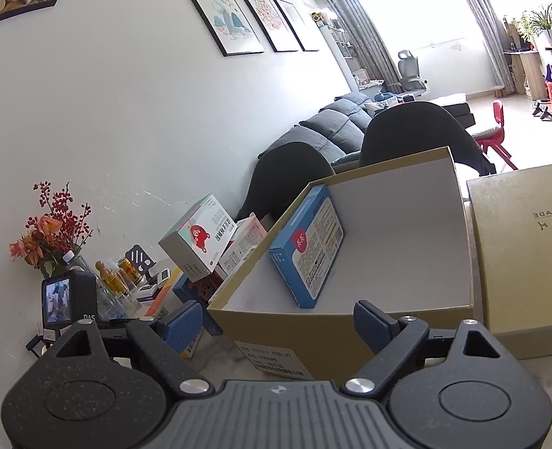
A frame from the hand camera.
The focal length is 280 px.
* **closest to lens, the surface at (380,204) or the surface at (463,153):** The surface at (380,204).
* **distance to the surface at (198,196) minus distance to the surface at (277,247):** 0.828 meters.
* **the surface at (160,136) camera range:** 1.049 meters.
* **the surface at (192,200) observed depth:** 1.138 meters.
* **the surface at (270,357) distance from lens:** 0.271 meters.
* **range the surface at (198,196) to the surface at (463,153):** 1.046 meters.
